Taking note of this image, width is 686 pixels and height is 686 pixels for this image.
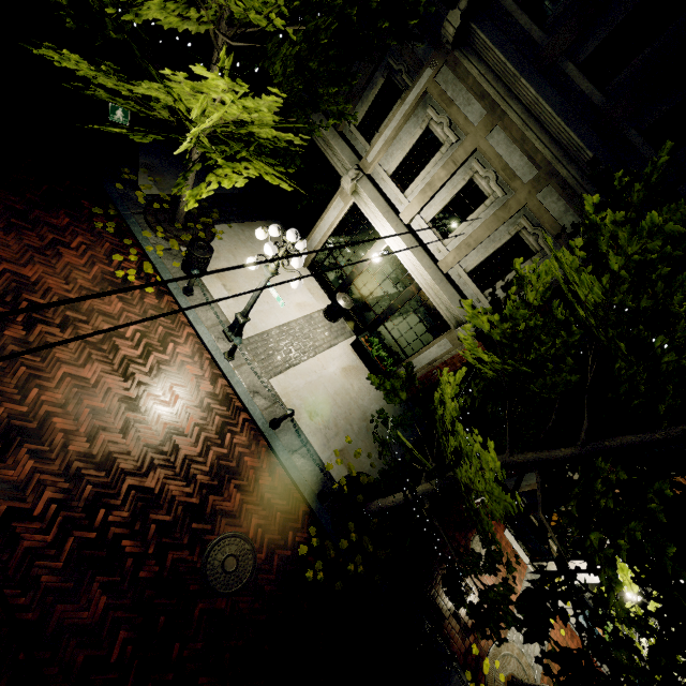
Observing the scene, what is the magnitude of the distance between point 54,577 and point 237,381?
14.5ft

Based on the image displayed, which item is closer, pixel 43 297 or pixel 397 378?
pixel 397 378

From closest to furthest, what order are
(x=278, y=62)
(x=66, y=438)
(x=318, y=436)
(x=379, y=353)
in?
1. (x=278, y=62)
2. (x=66, y=438)
3. (x=318, y=436)
4. (x=379, y=353)

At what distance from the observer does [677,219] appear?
2061mm

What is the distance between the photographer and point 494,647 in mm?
8359

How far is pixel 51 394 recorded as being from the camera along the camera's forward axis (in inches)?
246

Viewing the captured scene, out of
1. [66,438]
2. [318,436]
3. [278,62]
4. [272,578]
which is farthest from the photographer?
[318,436]

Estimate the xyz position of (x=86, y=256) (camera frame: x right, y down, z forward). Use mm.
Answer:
(-5906, -1985, 7891)

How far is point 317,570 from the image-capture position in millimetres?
7203

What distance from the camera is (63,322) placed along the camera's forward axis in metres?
6.96

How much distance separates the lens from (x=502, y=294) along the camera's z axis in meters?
8.09

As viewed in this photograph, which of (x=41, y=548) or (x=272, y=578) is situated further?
(x=272, y=578)

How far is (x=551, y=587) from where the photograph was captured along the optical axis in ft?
10.1

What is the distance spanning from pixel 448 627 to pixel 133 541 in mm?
7205

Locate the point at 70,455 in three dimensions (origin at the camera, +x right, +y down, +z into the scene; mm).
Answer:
(-4753, 1952, 5977)

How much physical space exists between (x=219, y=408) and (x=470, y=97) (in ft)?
28.1

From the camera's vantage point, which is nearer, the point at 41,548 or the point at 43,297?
the point at 41,548

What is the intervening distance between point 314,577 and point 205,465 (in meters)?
3.24

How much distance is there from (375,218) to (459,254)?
249 centimetres

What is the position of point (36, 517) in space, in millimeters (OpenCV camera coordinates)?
(-4802, 2733, 5383)

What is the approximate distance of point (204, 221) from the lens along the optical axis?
1016cm

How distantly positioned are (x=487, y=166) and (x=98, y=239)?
9153 mm

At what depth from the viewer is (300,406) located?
8812 mm
